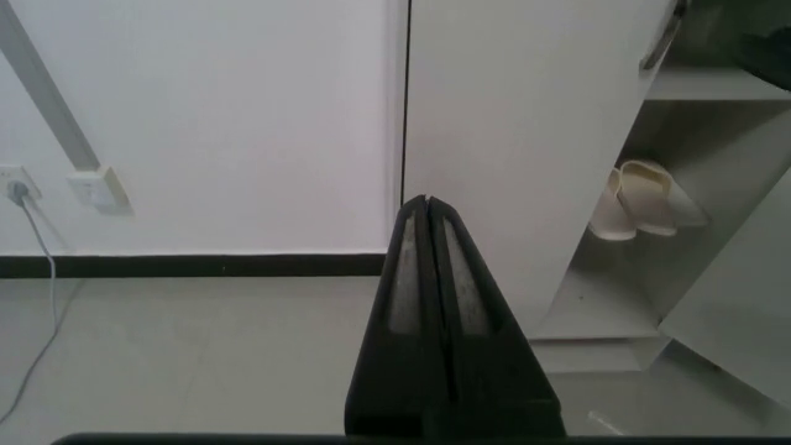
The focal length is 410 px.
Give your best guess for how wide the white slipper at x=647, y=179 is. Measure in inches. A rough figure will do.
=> 3 in, roughly.
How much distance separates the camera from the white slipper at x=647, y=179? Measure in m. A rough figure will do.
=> I'd estimate 0.76 m.
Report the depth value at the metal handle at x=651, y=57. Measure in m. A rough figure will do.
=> Roughly 0.43 m from the viewpoint.
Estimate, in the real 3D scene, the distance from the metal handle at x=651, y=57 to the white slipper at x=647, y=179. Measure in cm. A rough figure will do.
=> Straight line: 39 cm.
